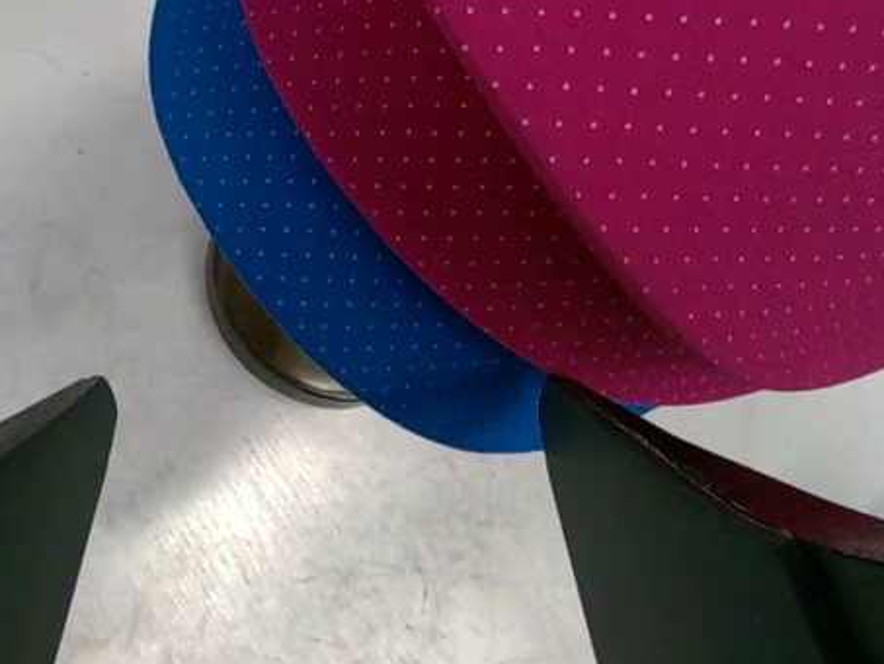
What is the remaining forward travel for the fingers to reach the pink cap at x=387, y=104? Tell me briefly.
Still 21 mm.

How far to the side of the end effector does the pink cap at x=387, y=104 lie? Tell me briefly.
10 mm right, more or less.

